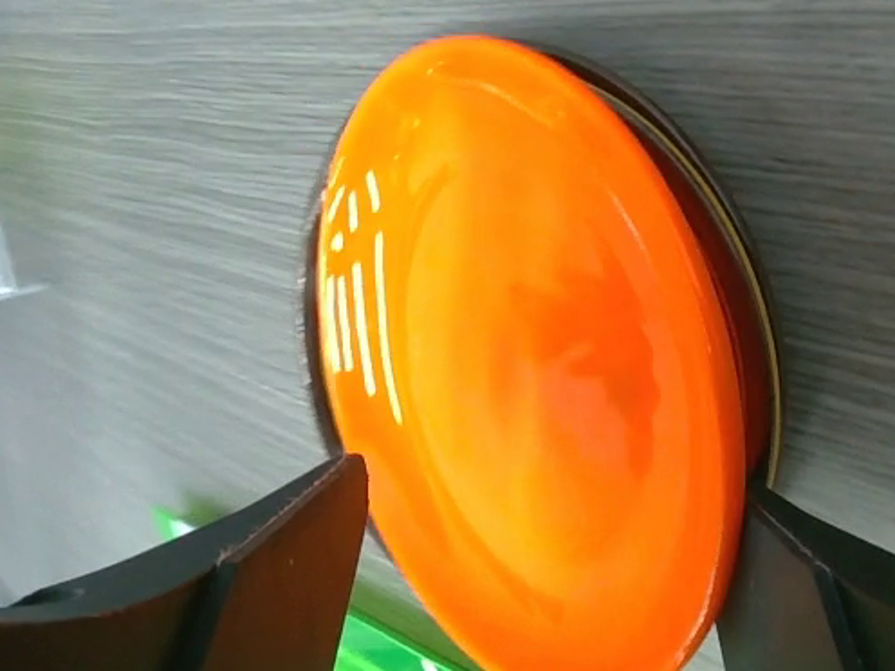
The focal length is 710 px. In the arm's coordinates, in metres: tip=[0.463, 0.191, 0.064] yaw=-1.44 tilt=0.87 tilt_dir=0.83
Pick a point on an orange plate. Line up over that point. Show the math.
Orange plate: pixel (527, 341)
Going straight down, the gripper lands at: (568, 451)
Gap right in the image ≈ -0.012 m
Gap up in the image ≈ 0.024 m
Image right, in the arm's axes = (cos(yaw), sin(yaw)) = (cos(-1.44), sin(-1.44)) = (0.130, -0.991)
Image up, in the arm's axes = (-sin(yaw), cos(yaw)) = (0.991, 0.130)
Move = gap right × image right + gap up × image up = -0.012 × (0.130, -0.991) + 0.024 × (0.991, 0.130) = (0.022, 0.015) m
New position = tip + move = (0.463, 0.191) + (0.022, 0.015) = (0.485, 0.206) m
Length of the move = √(0.022² + 0.015²) = 0.027 m
Lined up before moving (within 0.02 m)? 0.027 ≥ 0.02, so no
